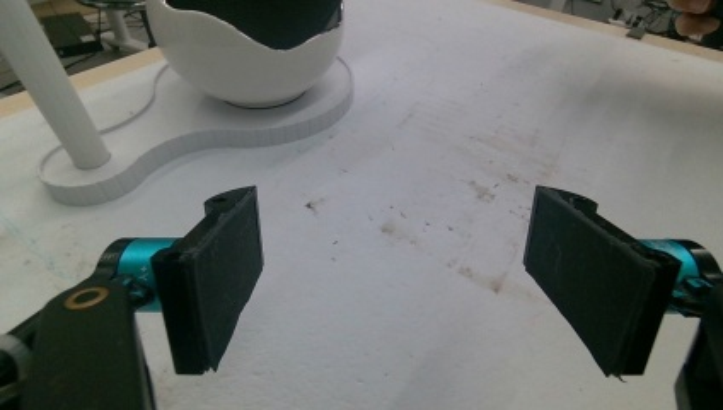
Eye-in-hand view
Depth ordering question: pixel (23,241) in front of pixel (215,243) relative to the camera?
no
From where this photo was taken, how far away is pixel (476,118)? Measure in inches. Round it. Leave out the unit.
13
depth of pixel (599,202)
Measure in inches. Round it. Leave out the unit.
10
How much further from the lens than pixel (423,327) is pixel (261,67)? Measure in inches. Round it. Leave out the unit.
2
